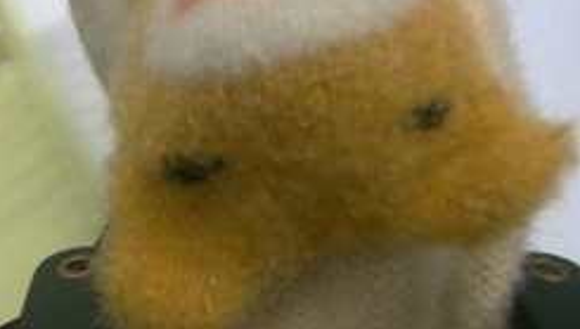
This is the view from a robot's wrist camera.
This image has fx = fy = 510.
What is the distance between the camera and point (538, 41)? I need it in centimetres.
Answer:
Roughly 29.0 centimetres from the viewpoint.
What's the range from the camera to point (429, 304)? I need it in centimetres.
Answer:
Estimated at 6.3 centimetres.
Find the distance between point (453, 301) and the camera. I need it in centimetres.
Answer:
About 6.4 centimetres.
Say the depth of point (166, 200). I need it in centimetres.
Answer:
Close to 5.4 centimetres.
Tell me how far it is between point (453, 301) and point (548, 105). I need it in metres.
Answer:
Just about 0.243 metres.
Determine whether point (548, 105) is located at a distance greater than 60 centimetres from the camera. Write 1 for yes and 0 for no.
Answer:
0
